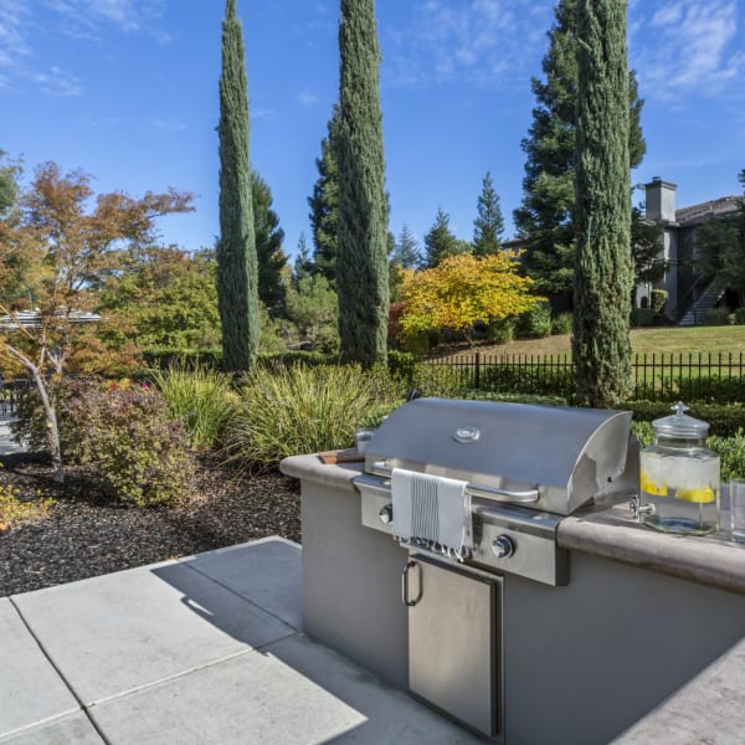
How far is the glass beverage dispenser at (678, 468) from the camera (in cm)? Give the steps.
Endpoints: (681, 402), (677, 534)
Actual size ~ 37.9 cm
Apparent size = sqrt((681 - 677)**2 + (534 - 402)**2) = 132 px
Focal length ~ 590 px
Distance from the camera = focal length * actual size / apparent size = 590 * 37.9 / 132 = 169.4 cm
